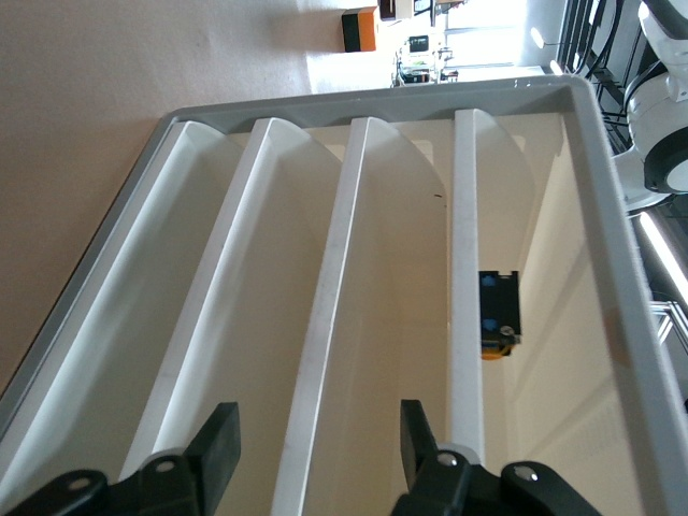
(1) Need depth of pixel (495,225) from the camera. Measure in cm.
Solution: 32.7 centimeters
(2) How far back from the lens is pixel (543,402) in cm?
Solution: 31.2 centimeters
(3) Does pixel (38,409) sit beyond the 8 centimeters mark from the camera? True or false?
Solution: true
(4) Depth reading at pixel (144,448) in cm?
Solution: 17.6 centimeters
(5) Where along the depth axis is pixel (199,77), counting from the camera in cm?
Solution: 35.2 centimeters
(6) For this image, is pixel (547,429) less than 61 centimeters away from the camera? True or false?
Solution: true
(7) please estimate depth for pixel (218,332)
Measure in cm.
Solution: 22.0 centimeters
